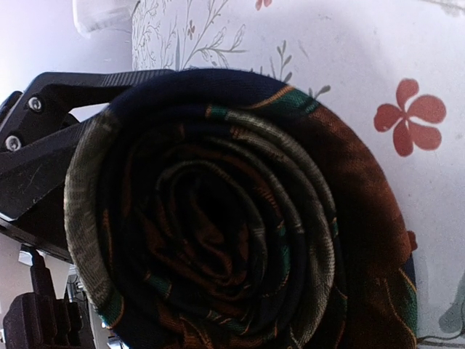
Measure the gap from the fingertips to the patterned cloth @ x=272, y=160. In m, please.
0.065m
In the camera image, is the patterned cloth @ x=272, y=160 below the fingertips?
no
